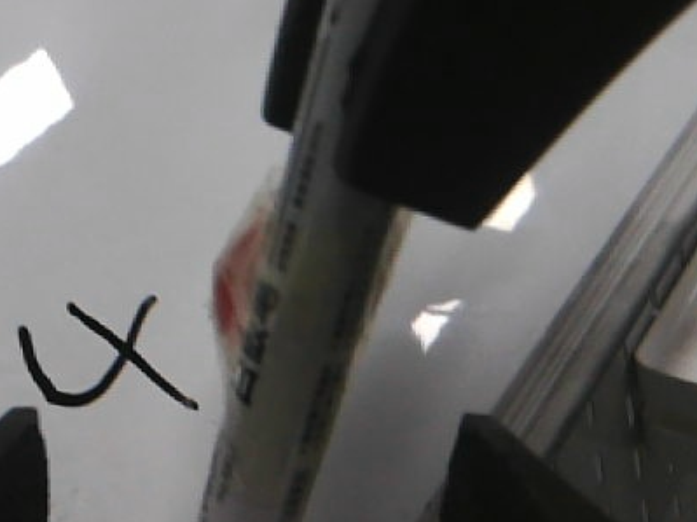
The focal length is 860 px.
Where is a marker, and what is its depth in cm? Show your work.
Position in the image: (325, 262)
Endpoints: (264, 256), (377, 285)
Size in pixels = √((377 − 264)² + (285 − 256)²) = 117 px
Real size ≈ 1.6 cm
Depth = focal length × real size ÷ size in pixels = 860 × 1.6 ÷ 117 = 11.8 cm
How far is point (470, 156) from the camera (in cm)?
10.1
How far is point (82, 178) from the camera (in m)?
0.243
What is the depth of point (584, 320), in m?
0.266
